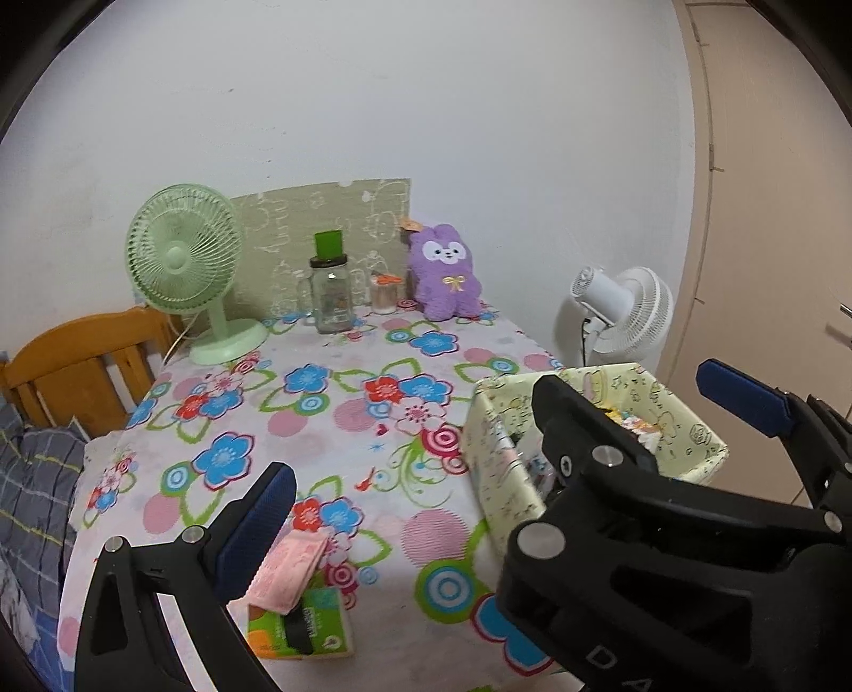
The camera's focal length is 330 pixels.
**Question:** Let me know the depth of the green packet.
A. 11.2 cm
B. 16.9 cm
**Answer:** B

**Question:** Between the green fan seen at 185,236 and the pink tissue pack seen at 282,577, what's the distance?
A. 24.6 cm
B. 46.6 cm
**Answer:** B

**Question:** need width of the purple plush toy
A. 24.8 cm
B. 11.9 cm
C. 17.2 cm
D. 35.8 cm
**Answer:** B

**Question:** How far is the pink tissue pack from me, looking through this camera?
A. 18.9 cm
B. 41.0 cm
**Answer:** A

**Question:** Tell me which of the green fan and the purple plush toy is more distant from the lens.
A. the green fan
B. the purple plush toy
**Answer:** B

